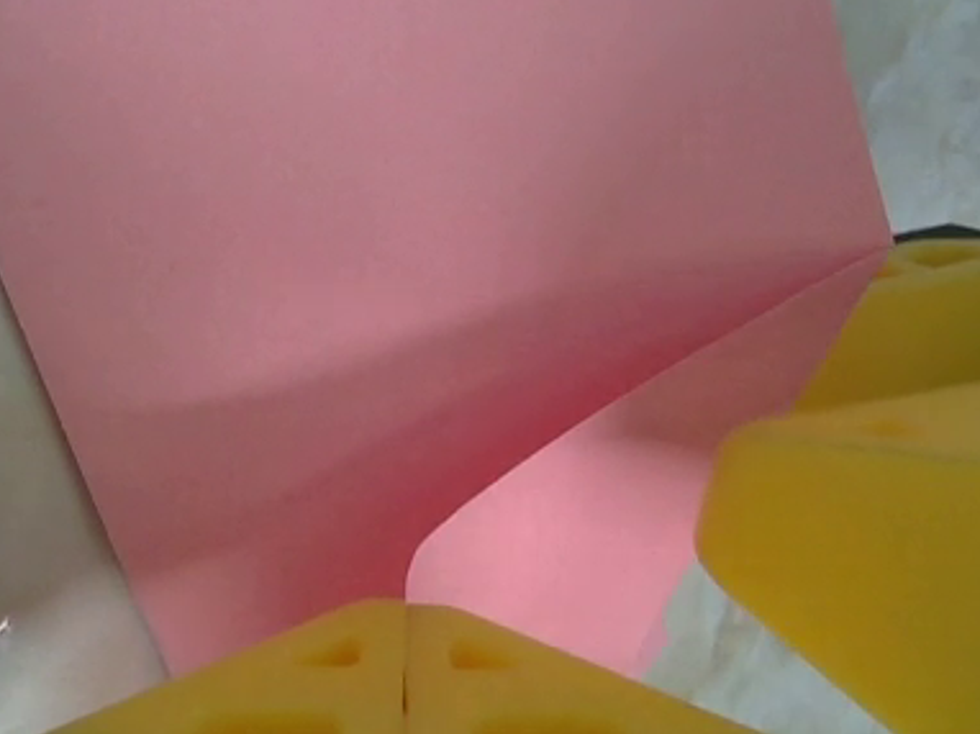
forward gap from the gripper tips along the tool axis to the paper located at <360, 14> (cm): 5
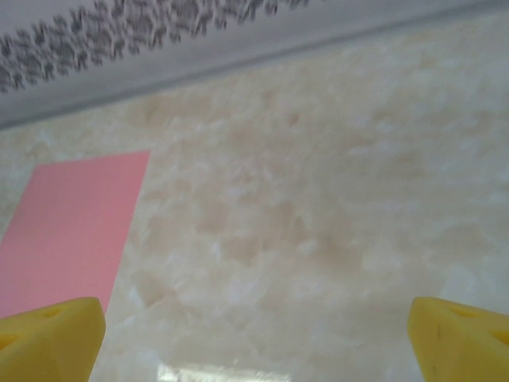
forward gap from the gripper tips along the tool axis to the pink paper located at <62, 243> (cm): 20
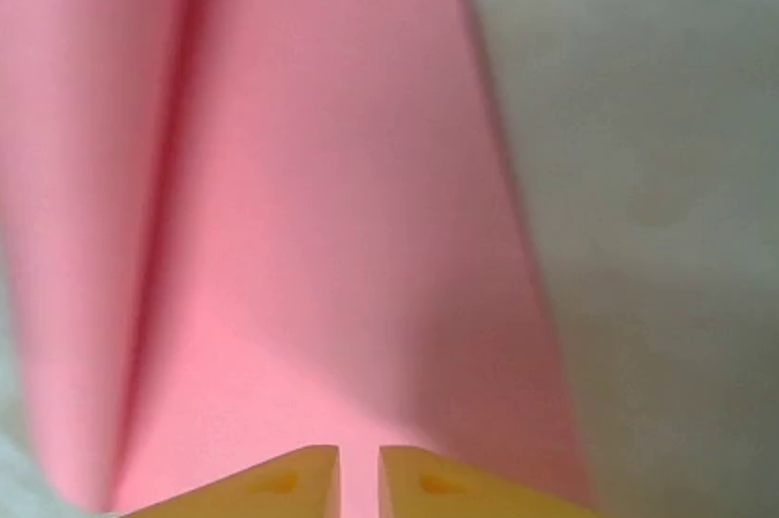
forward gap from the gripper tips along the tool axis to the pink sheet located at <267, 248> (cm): 2
